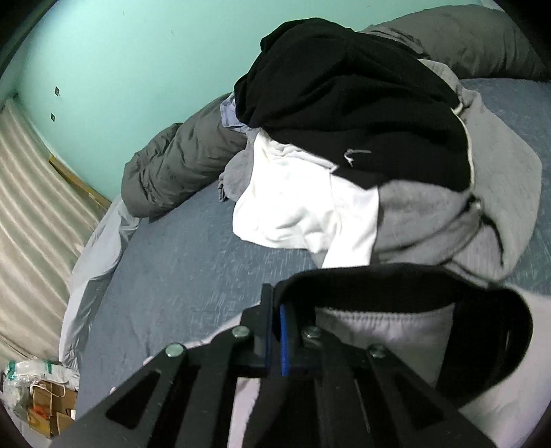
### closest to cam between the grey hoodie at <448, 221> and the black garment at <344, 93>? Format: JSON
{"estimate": "grey hoodie"}

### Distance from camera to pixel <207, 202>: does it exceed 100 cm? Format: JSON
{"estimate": false}

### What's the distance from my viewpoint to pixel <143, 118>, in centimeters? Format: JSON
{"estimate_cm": 81.2}

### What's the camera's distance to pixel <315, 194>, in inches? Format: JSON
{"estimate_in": 8.1}

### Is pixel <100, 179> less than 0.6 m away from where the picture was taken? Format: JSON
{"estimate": false}

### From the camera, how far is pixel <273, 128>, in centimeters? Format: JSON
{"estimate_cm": 25.7}

